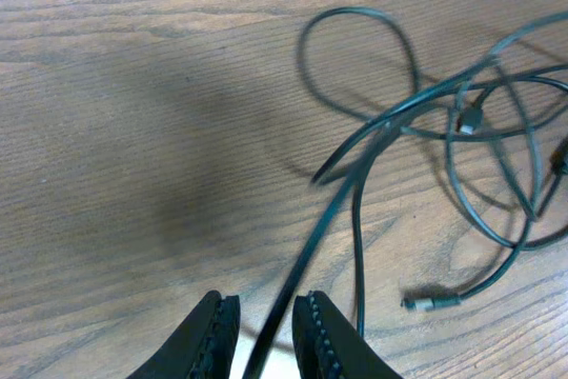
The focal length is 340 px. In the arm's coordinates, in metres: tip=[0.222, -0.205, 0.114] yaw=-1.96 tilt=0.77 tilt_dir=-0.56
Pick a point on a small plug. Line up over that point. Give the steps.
Small plug: pixel (567, 157)
Spot straight below the gripper: (233, 302)
Gap right in the image ~ 0.265 m
Gap up in the image ~ 0.112 m
Image right, in the arm's axes = (cos(yaw), sin(yaw)) = (cos(-1.96), sin(-1.96)) = (-0.379, -0.925)
Image up, in the arm's axes = (-sin(yaw), cos(yaw)) = (0.925, -0.379)
Move = gap right * image right + gap up * image up = 0.265 * (-0.379, -0.925) + 0.112 * (0.925, -0.379) = (0.003, -0.288) m
New position = tip + move = (0.222, -0.205) + (0.003, -0.288) = (0.225, -0.493) m
Length of the move = sqrt(0.003**2 + (-0.288)**2) = 0.288 m
Lined up to begin with (within 0.02 m)? 0.288 >= 0.02, so no
